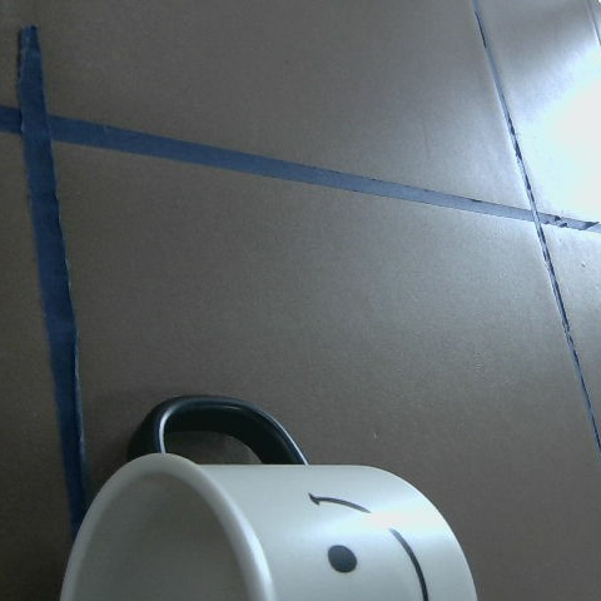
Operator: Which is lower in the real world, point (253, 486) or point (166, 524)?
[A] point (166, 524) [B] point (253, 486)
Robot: [A]
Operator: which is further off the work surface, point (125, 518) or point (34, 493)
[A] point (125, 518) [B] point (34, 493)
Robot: [A]
